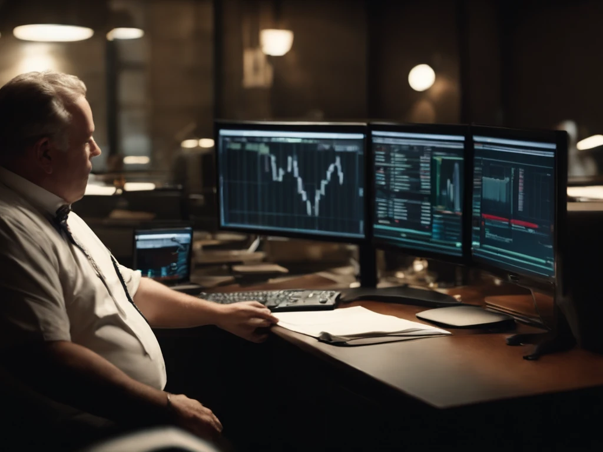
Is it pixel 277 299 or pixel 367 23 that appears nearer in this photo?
pixel 277 299

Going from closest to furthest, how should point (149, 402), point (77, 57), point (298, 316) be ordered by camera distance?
point (149, 402) < point (298, 316) < point (77, 57)

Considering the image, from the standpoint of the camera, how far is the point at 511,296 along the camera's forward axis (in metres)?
2.22

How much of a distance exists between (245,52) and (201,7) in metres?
0.53

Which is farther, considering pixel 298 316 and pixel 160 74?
pixel 160 74

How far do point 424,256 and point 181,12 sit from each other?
16.3ft

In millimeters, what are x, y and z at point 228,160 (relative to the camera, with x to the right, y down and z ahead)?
(-237, -212, 2582)

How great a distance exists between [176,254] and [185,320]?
18.7 inches

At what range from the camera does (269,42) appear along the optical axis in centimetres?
648

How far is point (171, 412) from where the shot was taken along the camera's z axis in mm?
1516

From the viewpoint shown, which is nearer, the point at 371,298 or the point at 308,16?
the point at 371,298

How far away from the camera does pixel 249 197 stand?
2.59 metres

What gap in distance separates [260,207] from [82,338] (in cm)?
105

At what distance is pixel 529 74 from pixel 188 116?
2.73 m

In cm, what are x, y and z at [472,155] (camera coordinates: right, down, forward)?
(43, -18, 203)

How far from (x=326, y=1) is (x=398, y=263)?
2.89m

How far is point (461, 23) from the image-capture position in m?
6.09

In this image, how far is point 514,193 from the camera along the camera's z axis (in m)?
1.86

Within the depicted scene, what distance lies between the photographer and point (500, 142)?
6.26 feet

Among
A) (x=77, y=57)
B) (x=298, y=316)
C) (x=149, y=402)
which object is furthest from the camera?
(x=77, y=57)

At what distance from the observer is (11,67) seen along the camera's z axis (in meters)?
6.32

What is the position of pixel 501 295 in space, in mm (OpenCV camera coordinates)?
(571, 198, 2301)

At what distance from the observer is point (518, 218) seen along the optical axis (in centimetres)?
185
